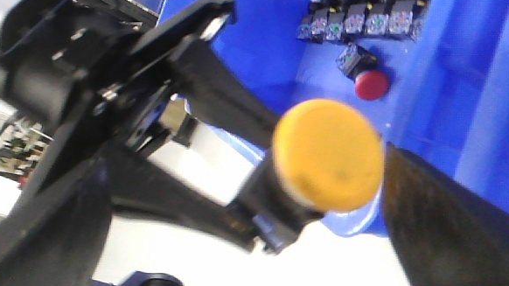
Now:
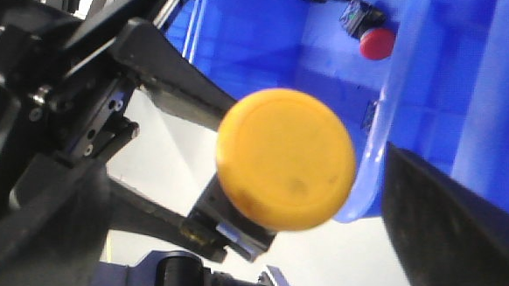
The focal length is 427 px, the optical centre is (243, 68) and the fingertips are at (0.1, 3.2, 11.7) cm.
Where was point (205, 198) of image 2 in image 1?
[249, 191]
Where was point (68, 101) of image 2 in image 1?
[134, 98]
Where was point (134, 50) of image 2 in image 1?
[187, 60]
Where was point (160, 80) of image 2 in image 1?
[209, 89]
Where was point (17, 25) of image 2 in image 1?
[96, 29]
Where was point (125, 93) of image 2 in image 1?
[166, 99]
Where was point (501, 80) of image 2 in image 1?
[497, 114]
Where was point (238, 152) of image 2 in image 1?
[296, 144]
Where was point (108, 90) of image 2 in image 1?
[156, 96]
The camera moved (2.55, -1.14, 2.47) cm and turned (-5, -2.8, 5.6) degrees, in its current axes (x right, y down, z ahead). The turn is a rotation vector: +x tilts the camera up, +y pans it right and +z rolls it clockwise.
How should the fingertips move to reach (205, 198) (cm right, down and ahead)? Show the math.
Match in image 1: (249, 191)
Lens distortion: small
Corrected for the turn = (249, 191) rotated by (5, 2.8, -5.6) degrees = (280, 150)
Disparity in x = 280 - 205 = 75 px
Pixels from centre = 280 - 243 = 37 px
Depth = (focal length · move right - pixels from centre · move ahead) / disparity = (427 · 2.55 - 37 · 2.47) / 75 = (1088.85 - 91.39) / 75 = 997.46 / 75 = 13.3 cm
Right of the camera = (x - centre x) · depth / focal length = (205 - 243) · 13.3 / 427 = -1.2 cm
Down from the camera = (y - centre y) · depth / focal length = (198 - 68) · 13.3 / 427 = 4.0 cm
Offset = (right, down, depth) - fingertips = (-1.2, 4.0, 13.3) - (0.1, 3.2, 11.7) = (-1.3, 0.8, 1.6) cm
Between the fingers? maybe
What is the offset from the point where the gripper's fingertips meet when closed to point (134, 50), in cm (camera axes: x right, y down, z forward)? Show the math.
Match in image 1: (187, 60)
Lens distortion: small
Corrected for the turn = (187, 60) rotated by (5, 2.8, -5.6) degrees = (206, 27)
Disparity in x = 206 - 134 = 72 px
Pixels from centre = 206 - 243 = -37 px
Depth = (focal length · move right - pixels from centre · move ahead) / disparity = (427 · 2.55 - (-37) · 2.47) / 72 = (1088.85 - (-91.39)) / 72 = 1180.24 / 72 = 16.4 cm
Right of the camera = (x - centre x) · depth / focal length = (134 - 243) · 16.4 / 427 = -4.2 cm
Down from the camera = (y - centre y) · depth / focal length = (50 - 68) · 16.4 / 427 = -0.7 cm
Offset = (right, down, depth) - fingertips = (-4.2, -0.7, 16.4) - (0.1, 3.2, 11.7) = (-4.3, -3.9, 4.7) cm
Between the fingers? no
